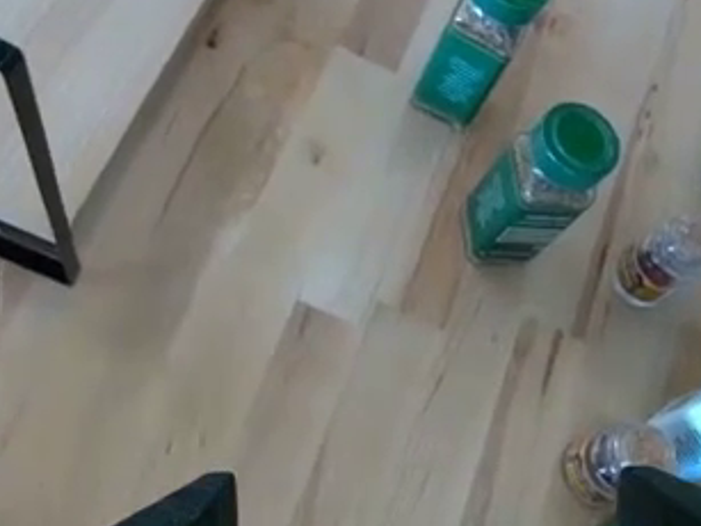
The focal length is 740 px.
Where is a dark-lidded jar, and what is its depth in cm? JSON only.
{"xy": [487, 24], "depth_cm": 40.6}
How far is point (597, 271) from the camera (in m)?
0.48
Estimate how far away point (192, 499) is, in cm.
9.3
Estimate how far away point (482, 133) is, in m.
0.49
